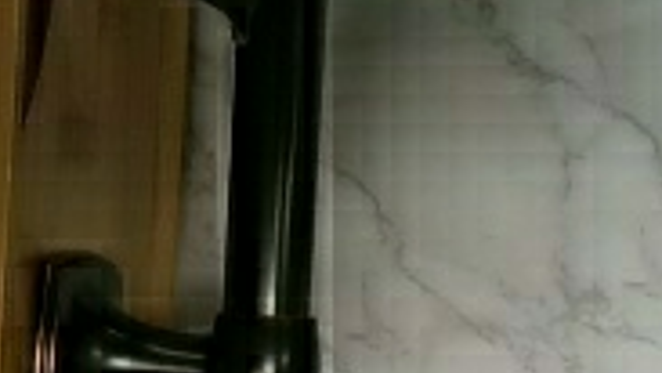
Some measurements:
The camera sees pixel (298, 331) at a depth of 0.263 meters.
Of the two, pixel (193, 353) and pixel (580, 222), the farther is pixel (580, 222).
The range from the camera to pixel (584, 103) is 0.345 meters.
